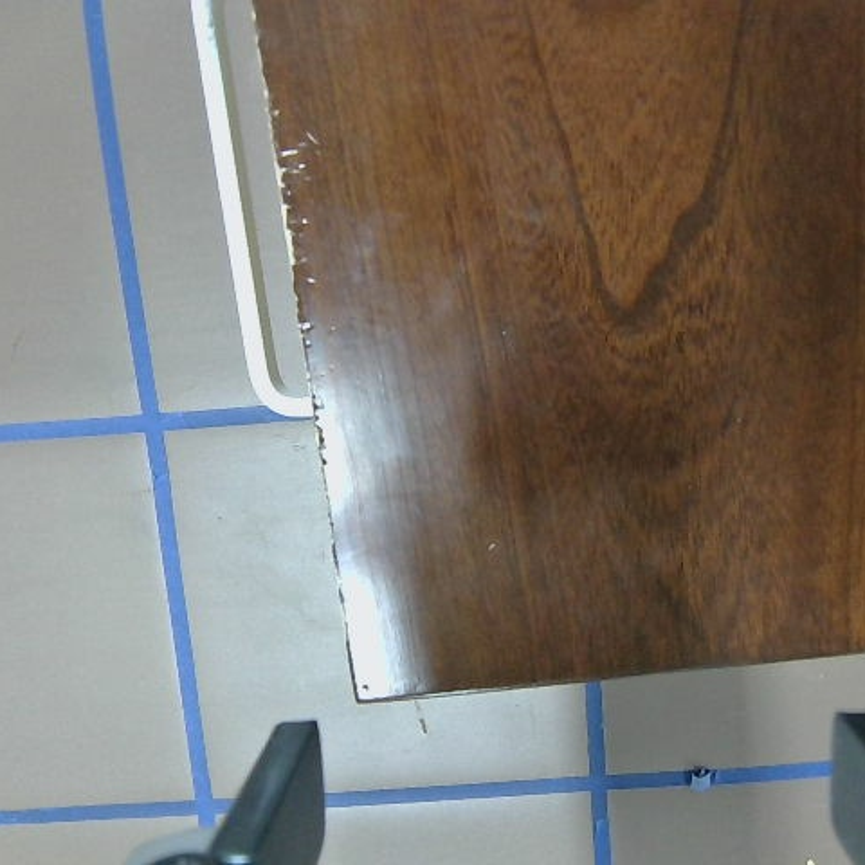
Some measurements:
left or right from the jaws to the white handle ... left
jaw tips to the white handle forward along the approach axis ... 15.6 cm
